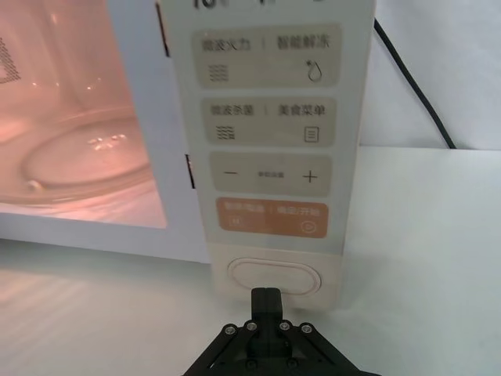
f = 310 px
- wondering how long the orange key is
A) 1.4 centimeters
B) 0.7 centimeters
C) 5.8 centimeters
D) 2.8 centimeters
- C
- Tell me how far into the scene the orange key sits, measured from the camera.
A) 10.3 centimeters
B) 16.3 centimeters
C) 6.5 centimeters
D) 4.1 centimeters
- B
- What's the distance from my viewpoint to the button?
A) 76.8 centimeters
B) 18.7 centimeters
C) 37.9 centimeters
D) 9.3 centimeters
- B
